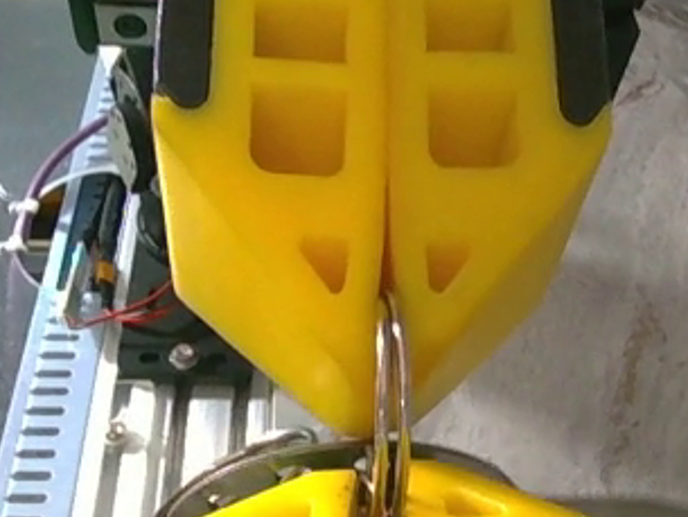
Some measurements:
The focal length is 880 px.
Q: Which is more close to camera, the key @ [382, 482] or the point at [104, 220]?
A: The key @ [382, 482].
